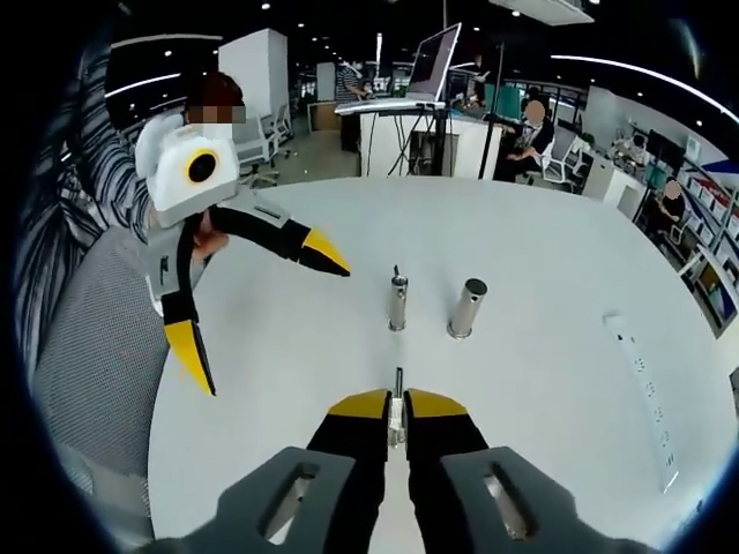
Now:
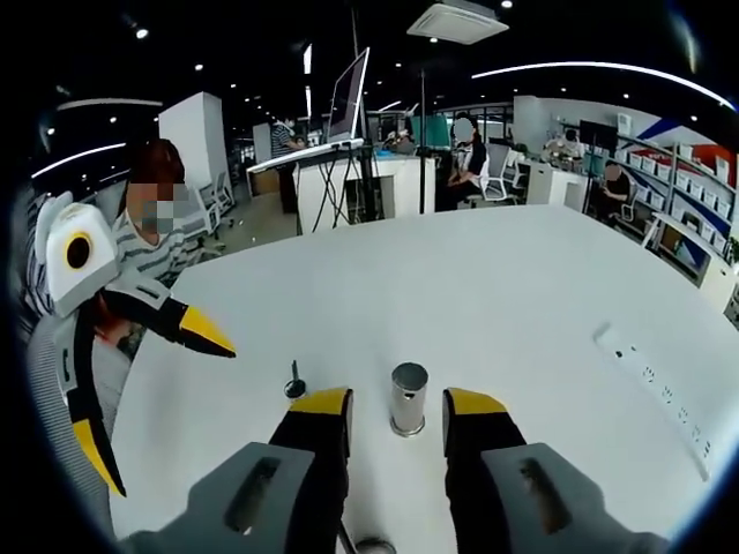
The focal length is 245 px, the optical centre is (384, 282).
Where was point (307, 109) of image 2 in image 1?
[376, 54]
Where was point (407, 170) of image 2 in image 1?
[473, 132]
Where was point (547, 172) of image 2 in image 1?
[609, 169]
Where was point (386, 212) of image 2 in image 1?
[444, 168]
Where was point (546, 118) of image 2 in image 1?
[618, 116]
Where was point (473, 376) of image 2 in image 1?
[508, 312]
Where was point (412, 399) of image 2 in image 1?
[475, 303]
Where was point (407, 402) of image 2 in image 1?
[470, 304]
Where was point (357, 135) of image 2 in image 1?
[440, 98]
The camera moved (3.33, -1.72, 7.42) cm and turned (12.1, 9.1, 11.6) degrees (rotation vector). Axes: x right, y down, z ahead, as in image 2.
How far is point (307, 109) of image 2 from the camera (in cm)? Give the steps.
Match in image 1: (376, 54)
Lens distortion: too large to triangulate
Estimated depth ≈ 367.2 cm
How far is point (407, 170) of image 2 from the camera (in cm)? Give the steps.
Match in image 1: (473, 132)
Lens distortion: too large to triangulate
Estimated depth ≈ 178.0 cm
